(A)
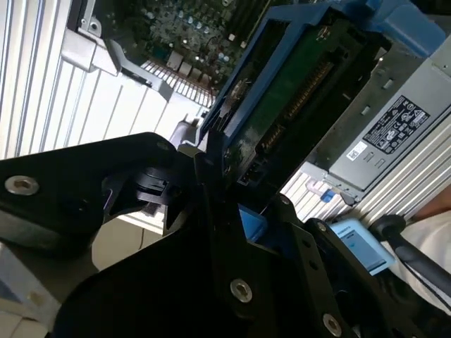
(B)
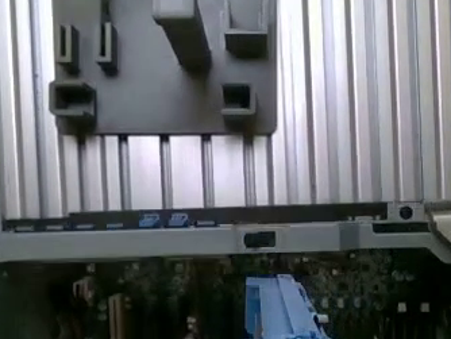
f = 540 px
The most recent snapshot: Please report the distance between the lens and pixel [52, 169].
20.4 inches
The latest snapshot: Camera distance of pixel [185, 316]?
19.1 inches
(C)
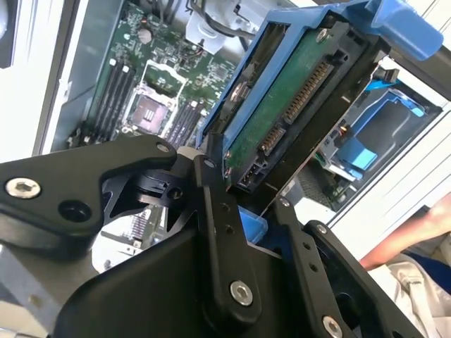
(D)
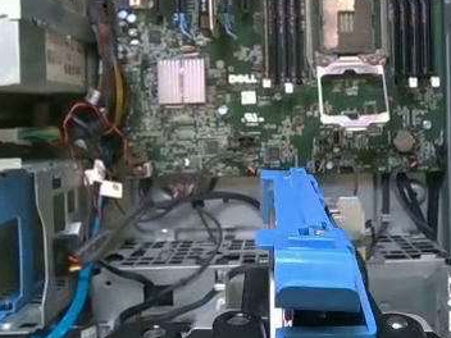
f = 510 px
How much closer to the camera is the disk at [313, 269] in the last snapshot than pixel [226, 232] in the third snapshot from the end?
8.6 inches
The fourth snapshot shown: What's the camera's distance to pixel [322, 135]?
19.4 inches
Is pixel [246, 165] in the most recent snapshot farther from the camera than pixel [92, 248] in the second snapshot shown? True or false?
true
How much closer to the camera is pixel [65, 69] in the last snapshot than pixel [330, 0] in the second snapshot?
4.0 inches
